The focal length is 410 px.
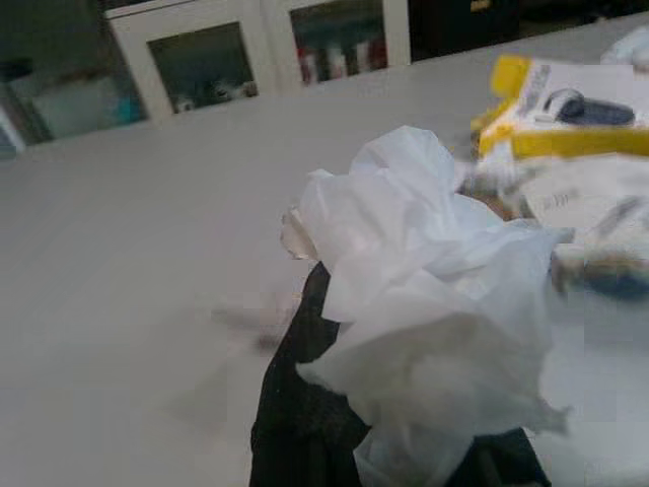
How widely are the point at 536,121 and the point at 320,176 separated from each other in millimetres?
357

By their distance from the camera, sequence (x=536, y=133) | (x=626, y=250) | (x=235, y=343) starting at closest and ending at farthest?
1. (x=626, y=250)
2. (x=235, y=343)
3. (x=536, y=133)

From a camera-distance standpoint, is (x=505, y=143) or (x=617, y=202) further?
(x=505, y=143)

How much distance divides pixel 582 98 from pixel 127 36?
1.009 metres

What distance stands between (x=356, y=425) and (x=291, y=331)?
0.066 feet

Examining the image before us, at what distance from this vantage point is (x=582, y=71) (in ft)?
1.133

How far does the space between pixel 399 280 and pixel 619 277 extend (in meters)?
0.199

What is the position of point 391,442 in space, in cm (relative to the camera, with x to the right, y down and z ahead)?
(1.0, 3.0, 6.2)

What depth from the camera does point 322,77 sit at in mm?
1138

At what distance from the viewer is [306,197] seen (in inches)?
3.08

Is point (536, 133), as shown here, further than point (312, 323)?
Yes

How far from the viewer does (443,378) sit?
62 millimetres

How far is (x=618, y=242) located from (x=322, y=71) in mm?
1050

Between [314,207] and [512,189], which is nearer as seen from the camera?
[314,207]

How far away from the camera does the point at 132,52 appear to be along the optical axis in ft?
3.266

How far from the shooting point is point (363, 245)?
7.1 cm

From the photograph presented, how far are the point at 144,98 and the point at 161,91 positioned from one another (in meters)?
0.050

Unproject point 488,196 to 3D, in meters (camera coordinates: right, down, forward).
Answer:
(0.119, -0.036, 0.296)

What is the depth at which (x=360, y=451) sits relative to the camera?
0.064 m

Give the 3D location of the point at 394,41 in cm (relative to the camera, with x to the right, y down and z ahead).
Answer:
(18.2, -53.0, 105.2)

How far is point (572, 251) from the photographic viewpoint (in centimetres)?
21.0

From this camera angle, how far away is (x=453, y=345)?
63mm

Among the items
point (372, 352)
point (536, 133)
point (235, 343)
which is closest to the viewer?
point (372, 352)
